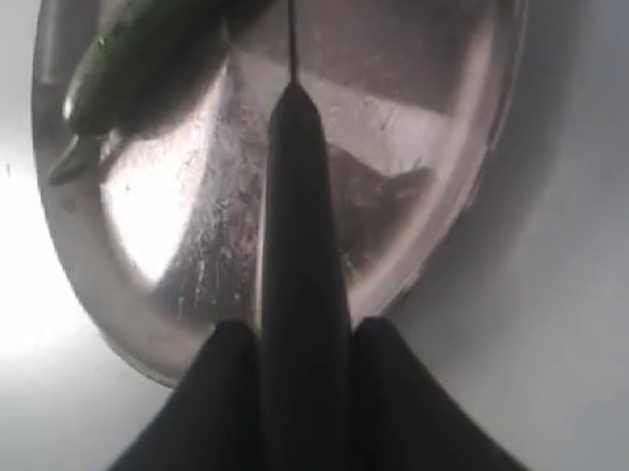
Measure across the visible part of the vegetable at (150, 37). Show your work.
True size ≈ 2.8 cm
Endpoints: (116, 8), (170, 55)
Apparent size = √((170 - 116)² + (55 - 8)²) = 72 px
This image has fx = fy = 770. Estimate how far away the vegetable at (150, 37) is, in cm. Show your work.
Distance from the camera = focal length · true size / apparent size = 770 · 2.8 / 72 = 29.9 cm
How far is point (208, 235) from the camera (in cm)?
31.5
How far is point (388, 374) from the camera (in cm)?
9.9
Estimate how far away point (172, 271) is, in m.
0.329
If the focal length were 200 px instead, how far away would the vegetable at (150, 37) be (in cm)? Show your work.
Distance from the camera = focal length · true size / apparent size = 200 · 2.8 / 72 = 7.8 cm
